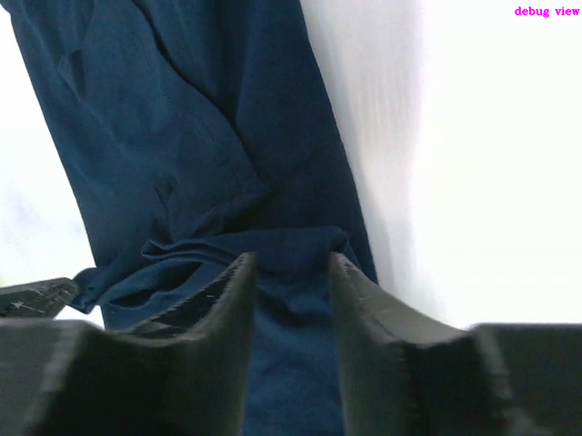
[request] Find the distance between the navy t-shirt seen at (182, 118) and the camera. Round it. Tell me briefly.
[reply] Estimated at 21 centimetres.
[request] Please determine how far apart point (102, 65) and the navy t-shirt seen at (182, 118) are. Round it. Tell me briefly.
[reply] Around 8 centimetres.
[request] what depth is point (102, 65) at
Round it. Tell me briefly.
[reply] 24 centimetres or so.
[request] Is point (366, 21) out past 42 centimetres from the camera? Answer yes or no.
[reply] no
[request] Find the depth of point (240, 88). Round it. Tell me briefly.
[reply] 19 centimetres or so.
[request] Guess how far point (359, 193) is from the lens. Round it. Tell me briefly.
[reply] Point (359, 193) sits about 20 centimetres away.
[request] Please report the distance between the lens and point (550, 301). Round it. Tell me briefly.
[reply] Approximately 16 centimetres.
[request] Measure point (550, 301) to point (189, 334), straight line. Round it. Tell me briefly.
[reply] I'd say 17 centimetres.
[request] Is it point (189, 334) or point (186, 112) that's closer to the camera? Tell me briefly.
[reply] Point (189, 334) is closer.
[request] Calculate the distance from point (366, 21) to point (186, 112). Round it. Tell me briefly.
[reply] ~11 centimetres
